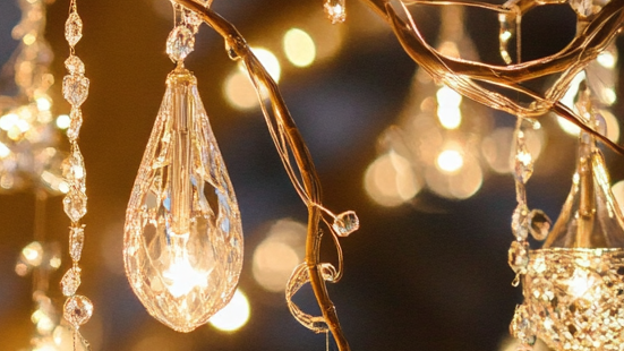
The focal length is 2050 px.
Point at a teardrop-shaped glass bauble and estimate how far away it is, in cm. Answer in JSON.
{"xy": [181, 216], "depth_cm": 90.7}
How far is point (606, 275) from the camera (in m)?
1.02
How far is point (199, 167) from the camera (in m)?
0.91
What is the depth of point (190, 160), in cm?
91.3
